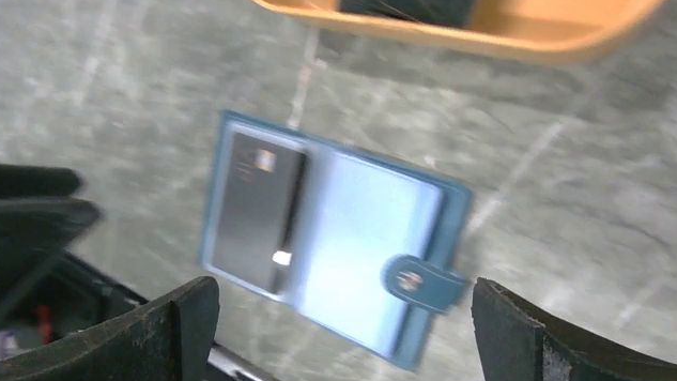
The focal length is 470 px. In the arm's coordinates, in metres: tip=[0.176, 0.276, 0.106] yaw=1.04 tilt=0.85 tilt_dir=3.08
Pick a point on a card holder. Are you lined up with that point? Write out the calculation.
Card holder: pixel (333, 223)
Where the gripper would land, going straight down: (436, 249)
Gap right in the picture ≈ -0.057 m
Gap up in the picture ≈ 0.010 m
Picture right, in the arm's axes = (cos(yaw), sin(yaw)) = (cos(1.04), sin(1.04)) = (0.506, 0.862)
Picture up, in the arm's axes = (-sin(yaw), cos(yaw)) = (-0.862, 0.506)
Move = gap right × picture right + gap up × picture up = -0.057 × (0.506, 0.862) + 0.010 × (-0.862, 0.506) = (-0.037, -0.044) m
Target = tip + move = (0.176, 0.276) + (-0.037, -0.044) = (0.139, 0.232) m
Length of the move = √((-0.037)² + (-0.044)²) = 0.057 m
Lined up (within 0.02 m)? 0.057 ≥ 0.02, so no
